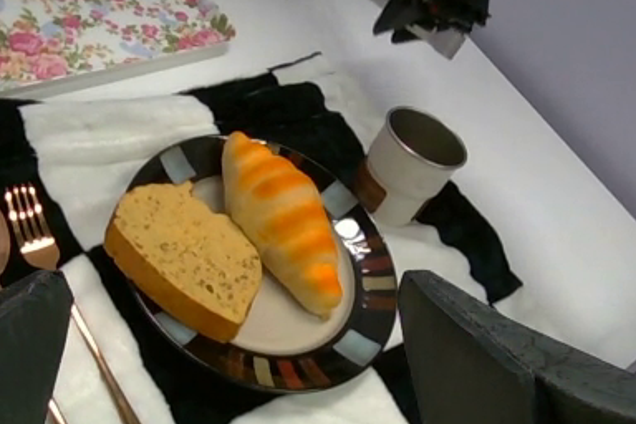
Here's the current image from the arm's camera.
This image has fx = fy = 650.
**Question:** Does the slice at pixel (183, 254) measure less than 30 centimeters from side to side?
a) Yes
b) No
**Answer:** a)

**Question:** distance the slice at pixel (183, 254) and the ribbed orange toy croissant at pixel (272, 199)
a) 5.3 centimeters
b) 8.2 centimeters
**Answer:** b)

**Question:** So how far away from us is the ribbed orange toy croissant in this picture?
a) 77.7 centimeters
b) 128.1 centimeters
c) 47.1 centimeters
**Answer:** c)

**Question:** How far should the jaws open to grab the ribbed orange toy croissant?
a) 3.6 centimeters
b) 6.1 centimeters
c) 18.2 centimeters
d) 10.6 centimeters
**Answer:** b)

